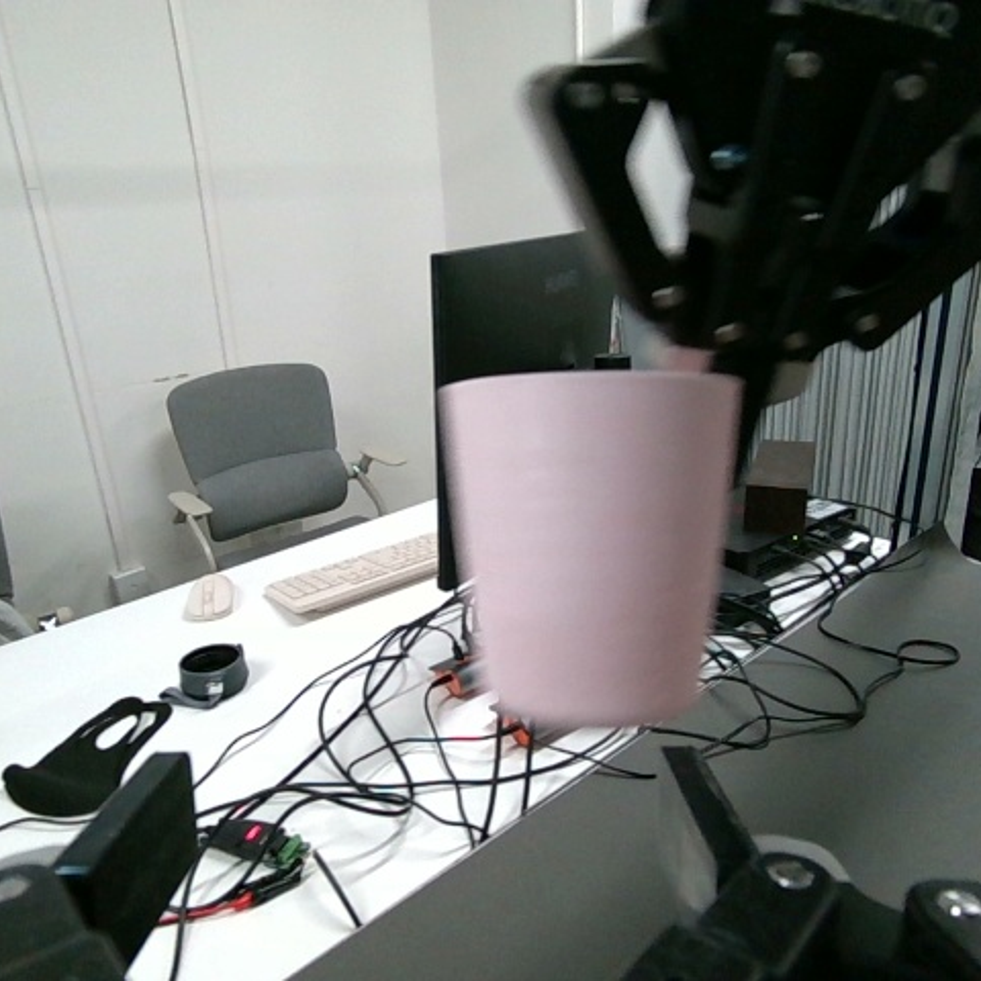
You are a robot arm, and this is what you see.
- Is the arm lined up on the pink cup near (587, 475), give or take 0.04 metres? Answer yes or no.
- no
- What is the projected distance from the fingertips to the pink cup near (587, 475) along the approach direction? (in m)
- roughly 0.013 metres
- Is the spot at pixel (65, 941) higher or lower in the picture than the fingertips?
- lower
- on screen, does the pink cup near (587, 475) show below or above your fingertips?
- above
